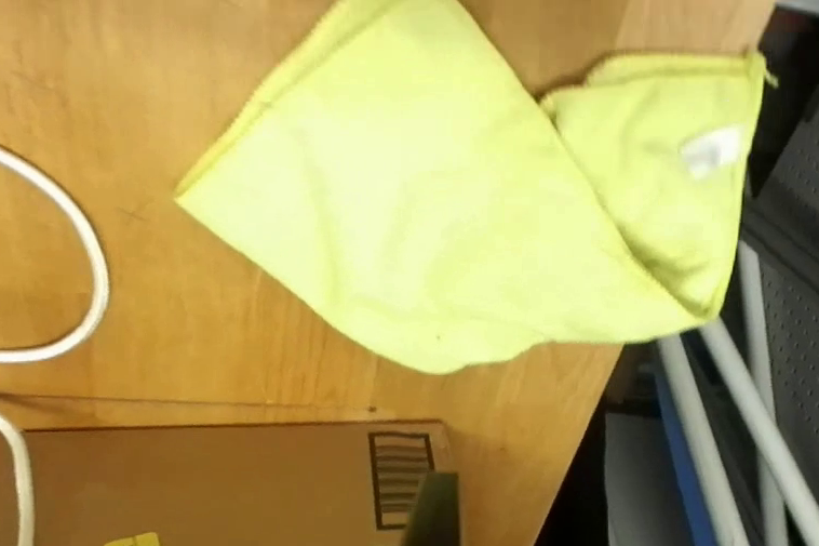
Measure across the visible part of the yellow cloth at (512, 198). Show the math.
Actual span ≈ 25.7 cm
Opposite edges: (218, 142), (734, 241)
Apparent span = √((734 − 218)² + (241 − 142)²) = 525 px
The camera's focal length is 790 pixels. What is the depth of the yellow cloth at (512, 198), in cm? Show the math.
Depth = focal length × actual span ÷ apparent span = 790 × 25.7 ÷ 525 = 38.7 cm
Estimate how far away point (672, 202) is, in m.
0.403
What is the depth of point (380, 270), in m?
0.402
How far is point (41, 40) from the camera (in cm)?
32.2
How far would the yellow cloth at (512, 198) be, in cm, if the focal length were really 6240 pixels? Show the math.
Depth = focal length × actual span ÷ apparent span = 6240 × 25.7 ÷ 525 = 305.5 cm
